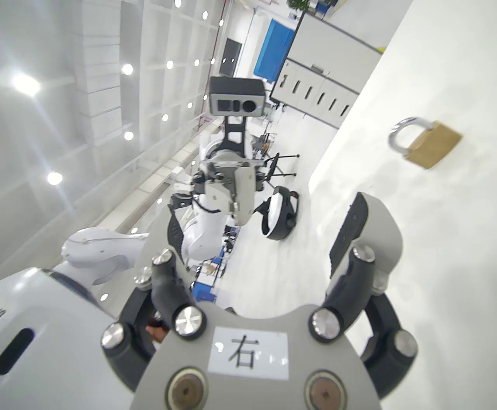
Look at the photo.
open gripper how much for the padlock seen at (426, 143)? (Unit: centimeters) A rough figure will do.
4 centimeters

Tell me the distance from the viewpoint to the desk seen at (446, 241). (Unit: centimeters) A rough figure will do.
15 centimeters

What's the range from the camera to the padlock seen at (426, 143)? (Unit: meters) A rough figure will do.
0.17 meters

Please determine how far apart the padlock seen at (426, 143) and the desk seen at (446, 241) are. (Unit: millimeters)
93 millimeters

